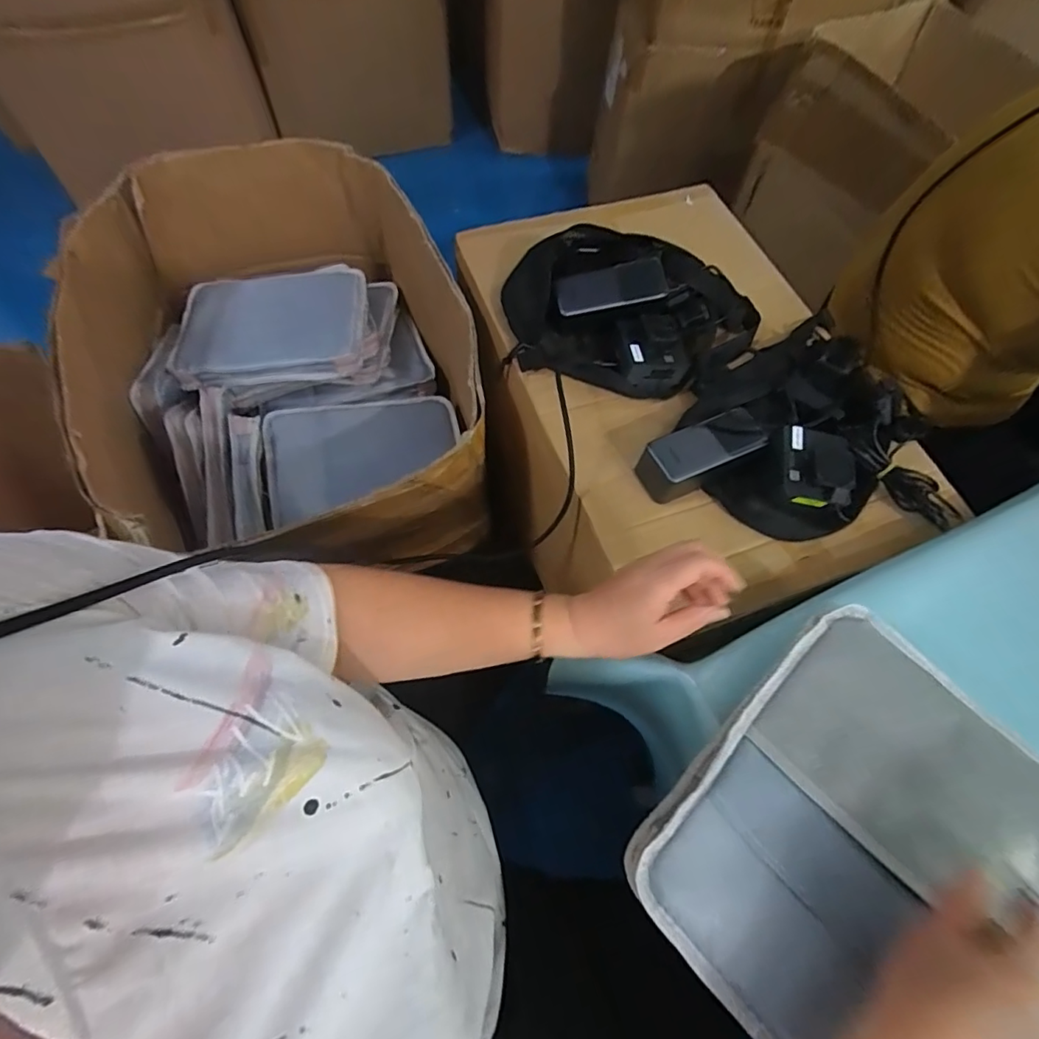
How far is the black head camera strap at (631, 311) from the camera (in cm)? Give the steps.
Edges: (503, 283), (751, 343)
Physical span ~ 30.8 cm
Apparent span = sqrt((751 - 503)**2 + (343 - 283)**2) = 255 px
Focal length ~ 540 px
Distance = focal length * physical span / apparent span = 540 * 30.8 / 255 = 65.2 cm
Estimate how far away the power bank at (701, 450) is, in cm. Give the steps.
Edges: (639, 481), (763, 426)
Physical span ~ 14.6 cm
Apparent span = sqrt((763 - 639)**2 + (481 - 426)**2) = 136 px
Distance = focal length * physical span / apparent span = 540 * 14.6 / 136 = 58.0 cm
